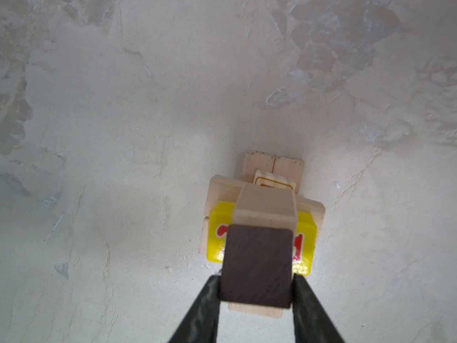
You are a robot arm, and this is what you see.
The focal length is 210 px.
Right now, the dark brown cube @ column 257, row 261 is 1.6 centimetres from the gripper tips.
